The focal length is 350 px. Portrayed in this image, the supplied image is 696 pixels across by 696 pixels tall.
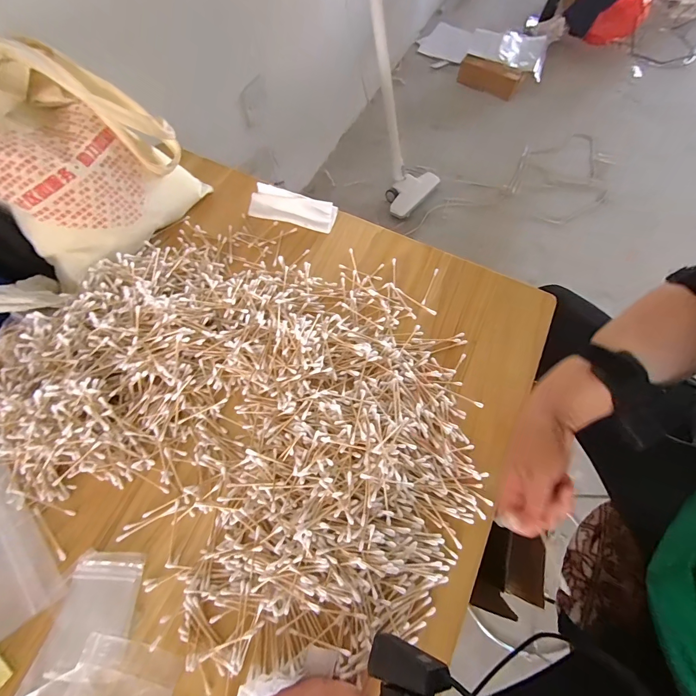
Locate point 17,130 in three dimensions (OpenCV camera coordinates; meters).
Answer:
(-0.405, -0.266, 0.424)

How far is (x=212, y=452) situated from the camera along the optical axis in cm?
45.0

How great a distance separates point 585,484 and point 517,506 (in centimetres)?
66.2

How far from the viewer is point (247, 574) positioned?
0.392m

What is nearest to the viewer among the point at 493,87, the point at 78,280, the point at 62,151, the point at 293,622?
the point at 293,622

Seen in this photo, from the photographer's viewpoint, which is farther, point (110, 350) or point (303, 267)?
point (303, 267)

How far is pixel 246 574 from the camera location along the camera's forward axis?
39.2 cm

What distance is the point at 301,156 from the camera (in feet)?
4.056

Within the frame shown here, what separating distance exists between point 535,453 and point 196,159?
2.384 ft

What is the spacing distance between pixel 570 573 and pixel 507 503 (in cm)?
24.1

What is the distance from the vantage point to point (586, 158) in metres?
1.395

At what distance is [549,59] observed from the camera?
1.671 m

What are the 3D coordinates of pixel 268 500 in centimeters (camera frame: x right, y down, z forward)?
(-9.6, 18.2, 41.3)

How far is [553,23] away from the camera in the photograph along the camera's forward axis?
5.254 ft

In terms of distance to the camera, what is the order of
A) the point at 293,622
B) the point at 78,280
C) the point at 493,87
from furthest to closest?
the point at 493,87
the point at 78,280
the point at 293,622

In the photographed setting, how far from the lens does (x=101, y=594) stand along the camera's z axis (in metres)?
0.385

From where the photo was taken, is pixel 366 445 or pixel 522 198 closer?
pixel 366 445

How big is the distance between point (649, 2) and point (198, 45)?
2.098 meters

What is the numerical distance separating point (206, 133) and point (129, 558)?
1.291 metres

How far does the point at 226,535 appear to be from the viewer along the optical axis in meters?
0.411

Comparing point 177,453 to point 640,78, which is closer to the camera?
point 177,453

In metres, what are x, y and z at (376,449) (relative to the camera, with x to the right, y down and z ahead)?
(0.034, 0.119, 0.408)

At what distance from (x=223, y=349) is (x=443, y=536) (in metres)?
0.368
